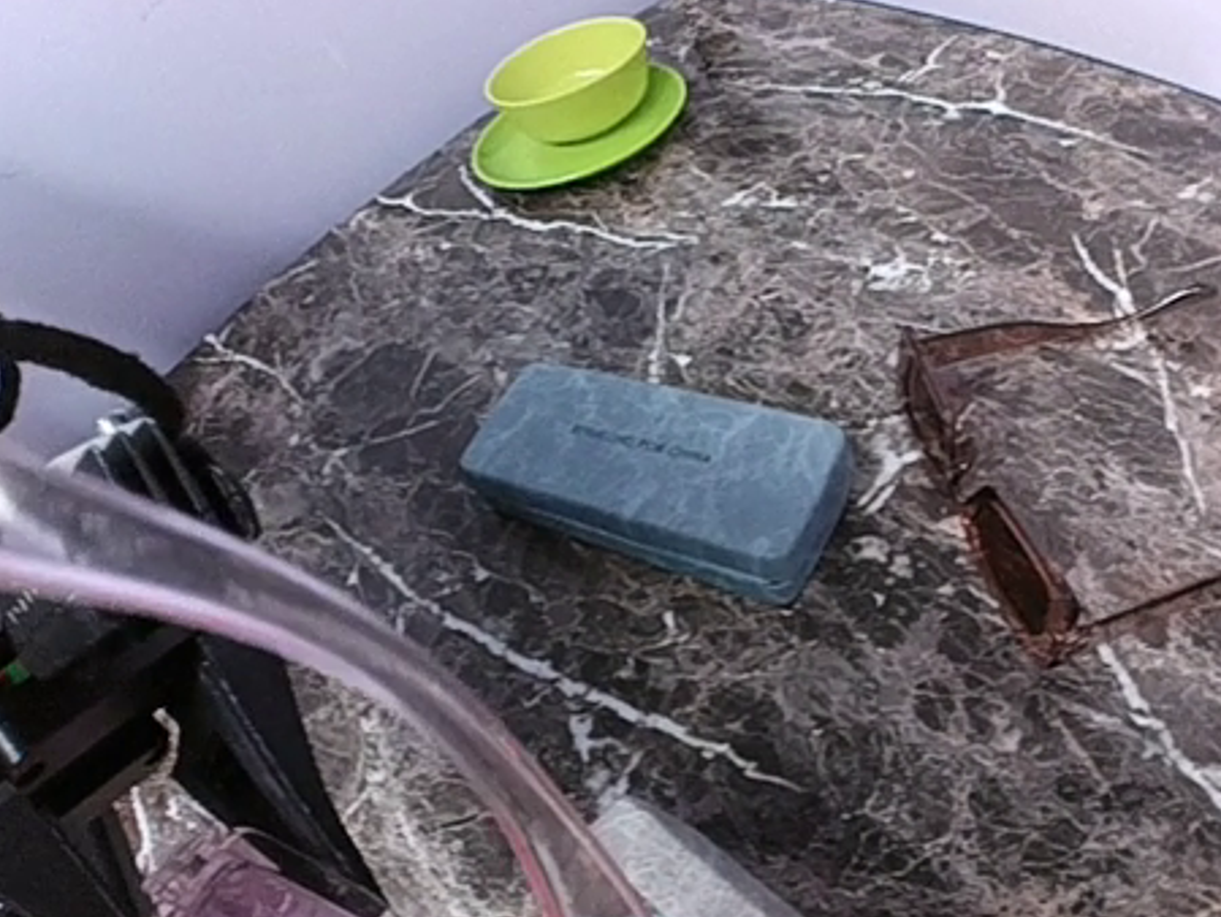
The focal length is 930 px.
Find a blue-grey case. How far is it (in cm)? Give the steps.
Pixel: (720, 489)
Endpoints: (629, 554), (683, 392)
Apparent size = √((683 - 629)² + (554 - 392)²) = 171 px
Physical size ≈ 7.0 cm
Depth = focal length · physical size / apparent size = 930 · 7.0 / 171 = 38.1 cm
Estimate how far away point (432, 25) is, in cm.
63.7
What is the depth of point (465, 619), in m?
0.392
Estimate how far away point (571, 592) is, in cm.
38.3
